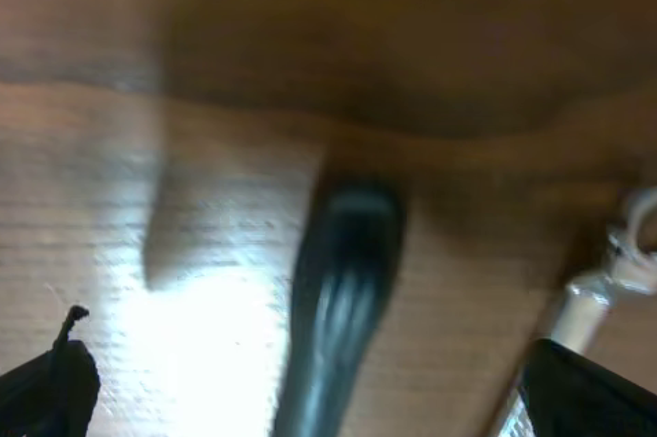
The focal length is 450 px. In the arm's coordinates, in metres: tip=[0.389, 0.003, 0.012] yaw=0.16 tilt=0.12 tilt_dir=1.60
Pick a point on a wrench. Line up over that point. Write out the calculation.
Wrench: pixel (634, 271)
Spot straight below the gripper: (303, 343)
Offset right in the image ≈ 0.081 m
Offset up in the image ≈ 0.016 m
Image right, in the arm's axes = (cos(yaw), sin(yaw)) = (cos(0.16), sin(0.16)) = (0.987, 0.159)
Image up, in the arm's axes = (-sin(yaw), cos(yaw)) = (-0.159, 0.987)
Move = offset right × image right + offset up × image up = 0.081 × (0.987, 0.159) + 0.016 × (-0.159, 0.987) = (0.077, 0.029) m
Goal = tip + move = (0.389, 0.003) + (0.077, 0.029) = (0.466, 0.032) m
Length of the move = √(0.077² + 0.029²) = 0.082 m
Lined up before moving (within 0.02 m)? 0.082 ≥ 0.02, so no
